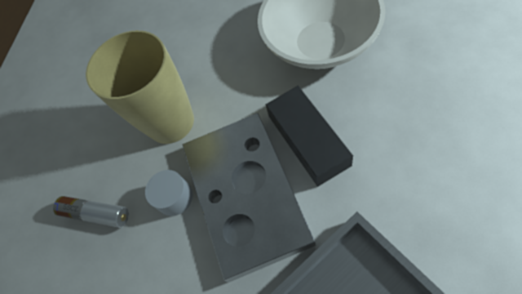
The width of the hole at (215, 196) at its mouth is 1.2 centimeters.
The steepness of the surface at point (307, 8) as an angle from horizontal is 41°.
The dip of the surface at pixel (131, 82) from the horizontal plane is 84°.
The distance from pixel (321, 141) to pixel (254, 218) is 8.3 centimeters.
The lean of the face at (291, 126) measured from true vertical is 90°.
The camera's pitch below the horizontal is 62°.
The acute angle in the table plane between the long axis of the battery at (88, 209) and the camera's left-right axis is 12°.
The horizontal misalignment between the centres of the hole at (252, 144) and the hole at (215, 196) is 5.6 centimeters.
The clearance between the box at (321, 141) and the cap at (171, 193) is 9.5 centimeters.
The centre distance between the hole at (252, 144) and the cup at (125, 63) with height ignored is 9.4 centimeters.
